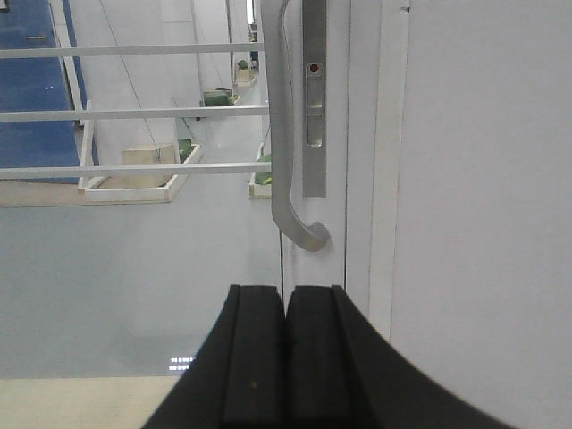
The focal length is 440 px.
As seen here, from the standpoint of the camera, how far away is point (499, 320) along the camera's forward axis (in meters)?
0.586

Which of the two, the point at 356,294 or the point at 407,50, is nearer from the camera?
the point at 407,50

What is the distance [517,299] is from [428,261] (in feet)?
0.430

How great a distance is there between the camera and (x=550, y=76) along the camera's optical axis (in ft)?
1.565

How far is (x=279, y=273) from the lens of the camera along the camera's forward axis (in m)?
0.585

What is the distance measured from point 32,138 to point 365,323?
534 mm

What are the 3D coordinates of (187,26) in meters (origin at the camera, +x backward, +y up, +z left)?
(-0.481, 0.185, 0.103)

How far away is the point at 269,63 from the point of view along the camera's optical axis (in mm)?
430

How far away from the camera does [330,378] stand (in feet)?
0.268

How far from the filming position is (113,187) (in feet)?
1.759

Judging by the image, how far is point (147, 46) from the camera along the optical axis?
0.480 metres

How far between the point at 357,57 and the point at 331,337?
0.418 m

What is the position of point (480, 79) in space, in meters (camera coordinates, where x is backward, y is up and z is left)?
(-0.480, 0.128, -0.211)

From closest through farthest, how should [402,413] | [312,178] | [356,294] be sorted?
1. [402,413]
2. [312,178]
3. [356,294]

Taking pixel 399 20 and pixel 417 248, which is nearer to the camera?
pixel 399 20

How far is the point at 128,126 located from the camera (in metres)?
0.507

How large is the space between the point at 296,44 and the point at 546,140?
30.0 centimetres

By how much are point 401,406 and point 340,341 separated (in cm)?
2.4

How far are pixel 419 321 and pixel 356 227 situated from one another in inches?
6.57

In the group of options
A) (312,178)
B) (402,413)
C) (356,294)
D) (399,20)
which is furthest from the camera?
(356,294)

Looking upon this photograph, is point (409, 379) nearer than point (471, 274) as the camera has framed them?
Yes

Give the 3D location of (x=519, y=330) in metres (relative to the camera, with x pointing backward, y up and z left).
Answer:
(-0.590, -0.174, -0.312)

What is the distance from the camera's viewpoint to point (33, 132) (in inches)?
20.49
